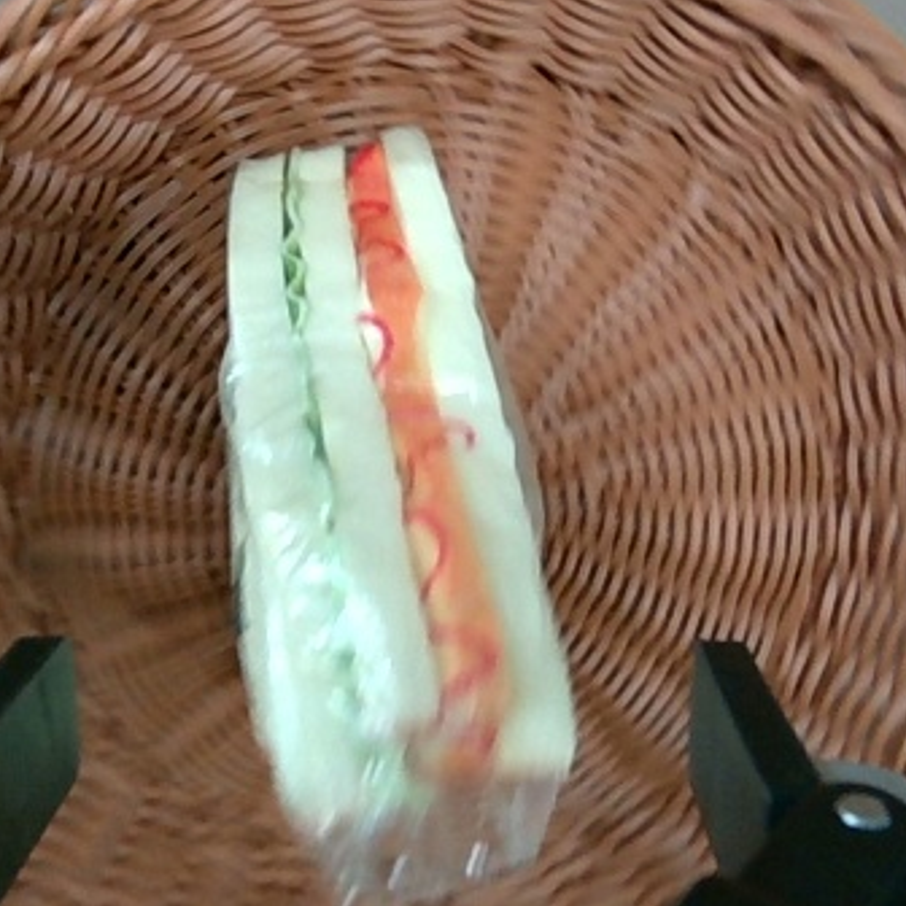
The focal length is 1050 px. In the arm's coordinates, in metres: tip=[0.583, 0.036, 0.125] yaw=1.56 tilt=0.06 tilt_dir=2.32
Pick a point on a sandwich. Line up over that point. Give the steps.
Sandwich: pixel (386, 524)
Where the gripper would land: (391, 647)
Offset right in the image ≈ 0.000 m
Offset up in the image ≈ 0.015 m
Image right, in the arm's axes = (cos(yaw), sin(yaw)) = (cos(1.56), sin(1.56)) = (0.011, 1.000)
Image up, in the arm's axes = (-sin(yaw), cos(yaw)) = (-1.000, 0.011)
Move = offset right * image right + offset up * image up = 0.000 * (0.011, 1.000) + 0.015 * (-1.000, 0.011) = (-0.015, 0.000) m
Goal = tip + move = (0.583, 0.036) + (-0.015, 0.000) = (0.568, 0.036) m
Distance to move = sqrt((-0.015)^2 + 0.000^2) = 0.015 m
Lined up before the move (within 0.02 m)? 0.015 < 0.02, so yes
